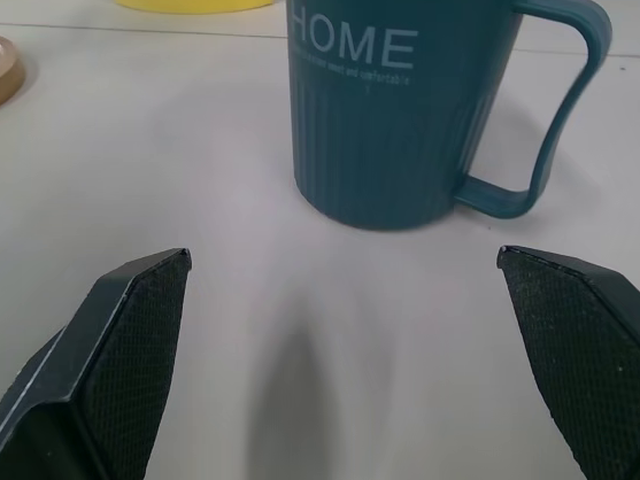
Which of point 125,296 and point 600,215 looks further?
point 600,215

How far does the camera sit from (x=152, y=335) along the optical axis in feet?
0.249

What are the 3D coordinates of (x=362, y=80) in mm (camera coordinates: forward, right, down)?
(135, 13, -47)

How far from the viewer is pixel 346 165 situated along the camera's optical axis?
0.527 feet

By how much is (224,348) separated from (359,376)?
4.1 cm

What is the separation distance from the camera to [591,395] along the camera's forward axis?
7.1 centimetres

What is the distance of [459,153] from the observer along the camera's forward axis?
0.161 metres

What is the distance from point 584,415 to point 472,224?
0.117 metres

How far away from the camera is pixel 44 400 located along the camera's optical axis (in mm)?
53

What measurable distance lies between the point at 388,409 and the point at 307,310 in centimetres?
4.1

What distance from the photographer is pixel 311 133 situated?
0.532 feet

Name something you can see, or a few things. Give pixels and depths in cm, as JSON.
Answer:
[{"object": "mug", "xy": [394, 94], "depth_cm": 13.6}]

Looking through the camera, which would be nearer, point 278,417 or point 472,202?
point 278,417

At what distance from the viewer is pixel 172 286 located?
88mm

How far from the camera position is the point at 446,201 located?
178 mm

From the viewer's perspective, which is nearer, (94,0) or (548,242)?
(548,242)

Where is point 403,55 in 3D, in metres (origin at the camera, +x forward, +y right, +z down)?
(0.128, 0.023, -0.052)

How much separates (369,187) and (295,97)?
4.2 cm
